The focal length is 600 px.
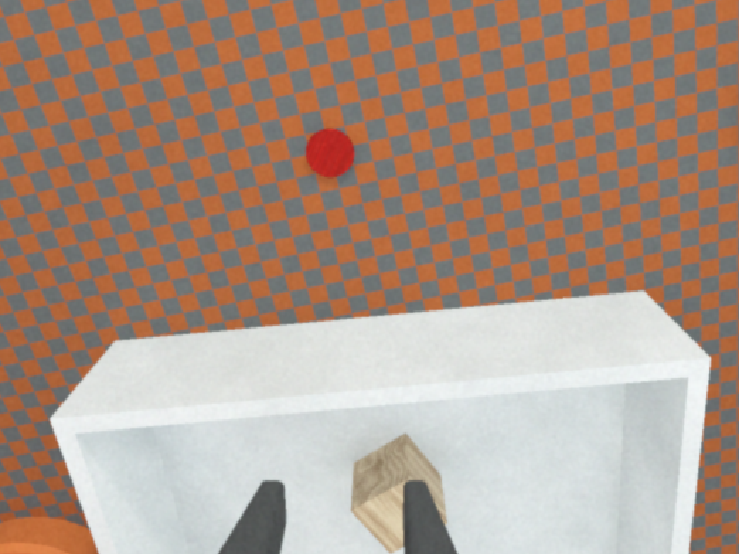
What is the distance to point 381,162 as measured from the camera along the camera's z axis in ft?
0.818

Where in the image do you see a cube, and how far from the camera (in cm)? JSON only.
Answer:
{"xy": [387, 489], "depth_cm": 27.4}

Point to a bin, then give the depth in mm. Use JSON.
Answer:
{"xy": [497, 459], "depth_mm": 306}

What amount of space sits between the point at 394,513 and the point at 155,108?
206 millimetres

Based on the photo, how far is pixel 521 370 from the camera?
223 millimetres

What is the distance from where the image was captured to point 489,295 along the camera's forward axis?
273mm

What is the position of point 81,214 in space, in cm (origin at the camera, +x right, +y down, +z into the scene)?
(-12.4, -2.7, 26.1)

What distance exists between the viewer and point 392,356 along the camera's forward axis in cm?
24.3

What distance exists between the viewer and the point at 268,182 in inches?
9.98

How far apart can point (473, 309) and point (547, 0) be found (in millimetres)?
132

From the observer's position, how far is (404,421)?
297 mm

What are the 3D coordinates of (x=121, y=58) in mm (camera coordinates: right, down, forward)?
(-98, -86, 235)

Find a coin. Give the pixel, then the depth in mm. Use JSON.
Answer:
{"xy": [330, 152], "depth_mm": 246}

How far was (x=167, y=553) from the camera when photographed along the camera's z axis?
12.03 inches

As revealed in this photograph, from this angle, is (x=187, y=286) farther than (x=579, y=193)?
Yes

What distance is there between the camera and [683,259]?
0.867 ft

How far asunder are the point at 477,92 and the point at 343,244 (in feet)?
0.282

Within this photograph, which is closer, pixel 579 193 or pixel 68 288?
pixel 579 193

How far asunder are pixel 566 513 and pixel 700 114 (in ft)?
0.694
